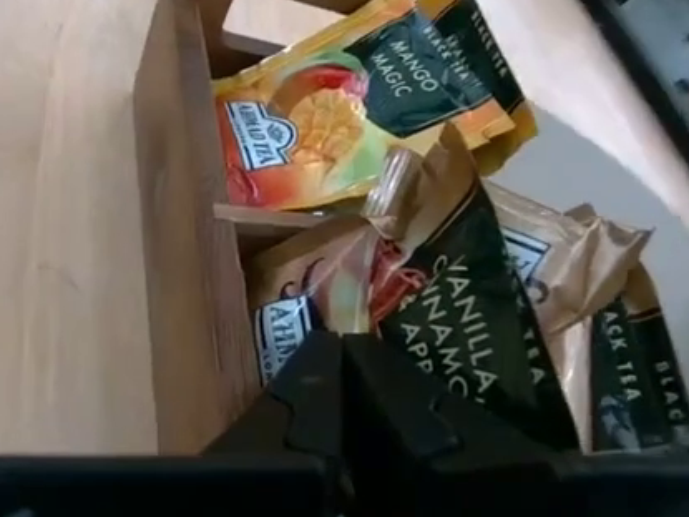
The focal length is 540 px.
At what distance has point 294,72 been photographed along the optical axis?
0.451 feet

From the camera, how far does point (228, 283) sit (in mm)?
100

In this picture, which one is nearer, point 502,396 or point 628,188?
point 502,396

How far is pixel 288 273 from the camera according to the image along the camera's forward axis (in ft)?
0.363

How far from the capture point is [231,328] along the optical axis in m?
0.096

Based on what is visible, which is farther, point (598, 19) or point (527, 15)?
point (598, 19)

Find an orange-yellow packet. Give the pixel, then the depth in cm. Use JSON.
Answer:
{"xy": [374, 90], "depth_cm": 13.2}

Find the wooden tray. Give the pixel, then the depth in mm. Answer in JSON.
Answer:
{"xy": [186, 200], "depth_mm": 113}

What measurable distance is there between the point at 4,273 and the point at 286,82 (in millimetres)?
85

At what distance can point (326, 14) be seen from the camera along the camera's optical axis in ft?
0.850

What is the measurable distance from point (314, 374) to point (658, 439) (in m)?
0.063

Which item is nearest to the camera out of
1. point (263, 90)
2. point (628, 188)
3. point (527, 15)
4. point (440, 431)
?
point (440, 431)

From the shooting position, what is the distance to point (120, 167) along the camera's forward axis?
0.510 feet

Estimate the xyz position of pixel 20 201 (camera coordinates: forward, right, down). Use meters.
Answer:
(0.133, -0.086, -0.015)

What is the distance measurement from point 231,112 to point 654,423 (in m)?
0.109

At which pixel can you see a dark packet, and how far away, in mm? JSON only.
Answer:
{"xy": [465, 324], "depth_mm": 99}

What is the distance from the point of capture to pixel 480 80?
5.19 inches

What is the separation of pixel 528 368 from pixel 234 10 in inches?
7.69

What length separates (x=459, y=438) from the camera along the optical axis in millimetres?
64

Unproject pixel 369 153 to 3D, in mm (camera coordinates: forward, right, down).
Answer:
(124, 5, -24)
